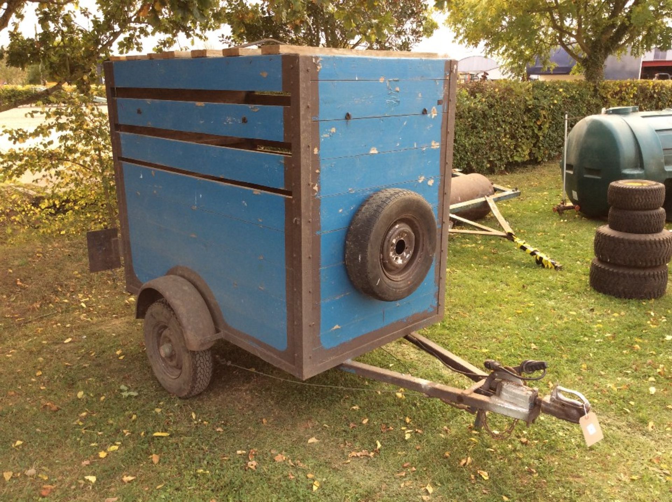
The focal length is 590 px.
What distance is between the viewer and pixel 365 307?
3814 mm

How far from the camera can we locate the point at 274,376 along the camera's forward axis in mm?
4594

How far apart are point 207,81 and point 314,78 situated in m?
0.89

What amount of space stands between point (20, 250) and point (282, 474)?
19.5 feet

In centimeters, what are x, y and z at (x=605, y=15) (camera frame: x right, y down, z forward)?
(813, -710, 1783)

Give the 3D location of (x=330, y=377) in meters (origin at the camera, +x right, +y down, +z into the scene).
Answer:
(-0.05, 1.01, 4.70)

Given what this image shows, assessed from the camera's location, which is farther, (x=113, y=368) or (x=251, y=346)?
(x=113, y=368)

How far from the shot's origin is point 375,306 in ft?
12.7

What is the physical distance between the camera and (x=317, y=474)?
11.9 ft

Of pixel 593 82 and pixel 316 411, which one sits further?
pixel 593 82

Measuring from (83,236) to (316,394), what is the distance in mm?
5378

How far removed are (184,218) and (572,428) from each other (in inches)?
121

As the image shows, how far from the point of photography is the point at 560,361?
16.4 feet

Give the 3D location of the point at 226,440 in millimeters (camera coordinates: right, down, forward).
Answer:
(-731, 1269, 3943)

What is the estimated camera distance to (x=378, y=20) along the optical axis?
264 inches

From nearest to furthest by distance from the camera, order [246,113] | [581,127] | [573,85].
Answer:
[246,113], [581,127], [573,85]

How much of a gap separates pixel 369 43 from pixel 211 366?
5179 mm

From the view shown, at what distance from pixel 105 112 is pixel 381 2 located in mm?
3568

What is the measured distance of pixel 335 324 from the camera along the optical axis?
366 centimetres

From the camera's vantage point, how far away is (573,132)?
9.86 m

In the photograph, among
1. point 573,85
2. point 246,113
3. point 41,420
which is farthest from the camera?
point 573,85

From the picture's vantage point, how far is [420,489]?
11.5 feet

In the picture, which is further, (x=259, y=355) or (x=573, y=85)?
(x=573, y=85)
